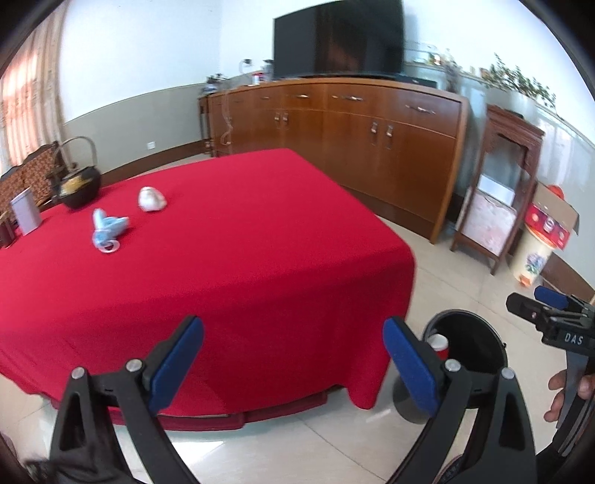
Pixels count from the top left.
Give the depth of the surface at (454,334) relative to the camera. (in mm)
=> 431 millimeters.
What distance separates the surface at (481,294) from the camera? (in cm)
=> 74.0 centimeters.
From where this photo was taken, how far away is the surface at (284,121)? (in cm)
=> 140.3 centimeters.
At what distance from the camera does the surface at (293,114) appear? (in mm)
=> 1321 millimeters.
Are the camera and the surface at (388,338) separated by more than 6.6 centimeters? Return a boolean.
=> True
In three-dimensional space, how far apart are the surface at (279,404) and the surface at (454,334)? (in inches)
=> 17.5 inches.
